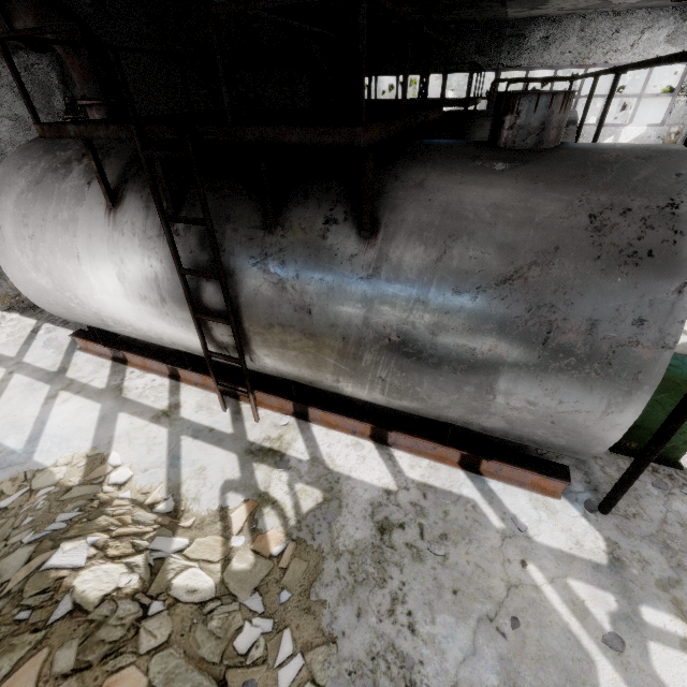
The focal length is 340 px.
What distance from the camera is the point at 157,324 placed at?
498 cm

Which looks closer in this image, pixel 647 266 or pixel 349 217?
pixel 647 266

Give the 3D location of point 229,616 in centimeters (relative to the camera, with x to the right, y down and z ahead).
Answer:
(-109, 260, 328)

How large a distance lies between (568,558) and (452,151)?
4581 mm

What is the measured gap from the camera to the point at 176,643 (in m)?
2.93

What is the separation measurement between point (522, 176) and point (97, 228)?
5.16 m

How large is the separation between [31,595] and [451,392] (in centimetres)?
418

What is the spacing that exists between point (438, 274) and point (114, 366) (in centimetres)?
646

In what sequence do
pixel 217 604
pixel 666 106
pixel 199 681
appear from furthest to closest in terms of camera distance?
pixel 666 106, pixel 217 604, pixel 199 681

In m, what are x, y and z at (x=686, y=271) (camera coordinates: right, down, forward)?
(2.61, -0.55, 2.61)

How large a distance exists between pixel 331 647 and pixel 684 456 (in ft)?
17.4

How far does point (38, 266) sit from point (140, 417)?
277 cm

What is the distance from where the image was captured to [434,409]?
400 cm

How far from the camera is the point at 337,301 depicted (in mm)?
3596

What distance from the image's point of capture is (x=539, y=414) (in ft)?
11.0

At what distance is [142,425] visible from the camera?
545 centimetres

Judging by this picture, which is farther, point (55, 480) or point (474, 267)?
point (55, 480)

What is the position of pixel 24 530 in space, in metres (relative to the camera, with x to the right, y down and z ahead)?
(-3.58, 2.10, 3.85)

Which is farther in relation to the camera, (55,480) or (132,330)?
(132,330)

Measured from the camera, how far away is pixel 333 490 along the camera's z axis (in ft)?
14.8

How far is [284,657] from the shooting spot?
3.16 m

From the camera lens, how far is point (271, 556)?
3.85 metres

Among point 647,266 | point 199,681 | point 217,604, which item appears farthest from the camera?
point 217,604
